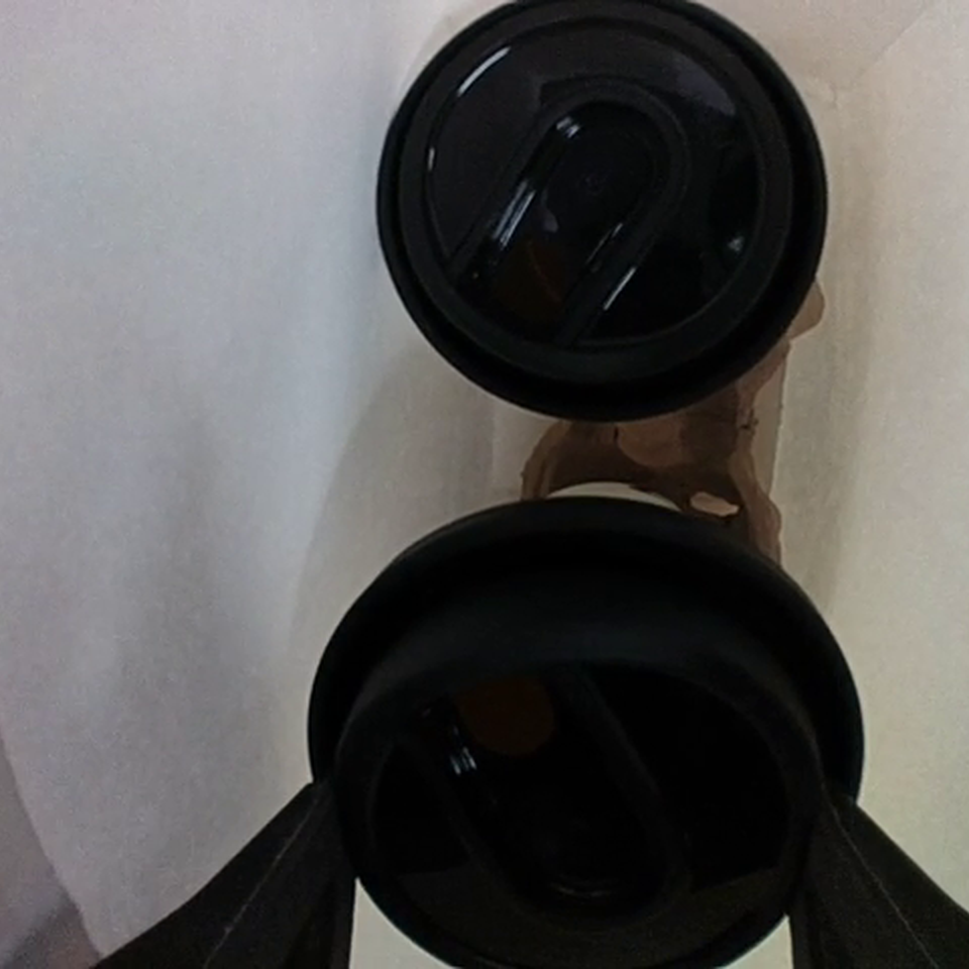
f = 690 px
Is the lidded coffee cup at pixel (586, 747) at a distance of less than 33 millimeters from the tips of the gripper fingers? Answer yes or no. yes
